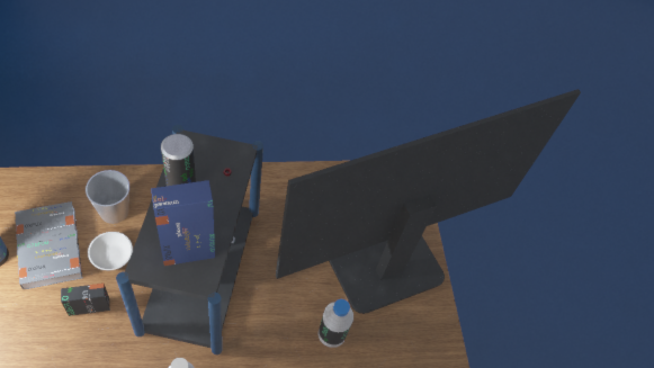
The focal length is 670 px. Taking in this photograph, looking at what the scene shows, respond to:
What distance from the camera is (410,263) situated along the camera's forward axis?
1.454 metres

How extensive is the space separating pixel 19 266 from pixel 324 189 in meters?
0.699

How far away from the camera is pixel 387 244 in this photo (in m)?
1.332

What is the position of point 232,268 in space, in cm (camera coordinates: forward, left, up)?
(138.5, 19.8, -17.7)

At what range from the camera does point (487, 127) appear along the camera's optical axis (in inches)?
43.76

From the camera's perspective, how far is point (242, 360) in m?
1.297

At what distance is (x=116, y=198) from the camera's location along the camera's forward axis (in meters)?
1.454

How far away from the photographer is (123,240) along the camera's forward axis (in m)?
1.390

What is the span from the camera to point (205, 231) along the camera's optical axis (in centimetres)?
105.0

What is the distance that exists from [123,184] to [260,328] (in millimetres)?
427

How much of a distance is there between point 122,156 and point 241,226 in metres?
1.036

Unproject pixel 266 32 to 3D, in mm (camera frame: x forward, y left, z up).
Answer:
(2729, 249, 618)

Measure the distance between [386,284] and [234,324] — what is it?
0.332 metres

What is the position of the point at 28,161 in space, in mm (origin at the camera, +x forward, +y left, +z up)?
(2251, 1037, 79)

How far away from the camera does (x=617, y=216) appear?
2.428 metres

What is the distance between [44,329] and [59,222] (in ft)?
0.761

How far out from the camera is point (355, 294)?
55.00 inches
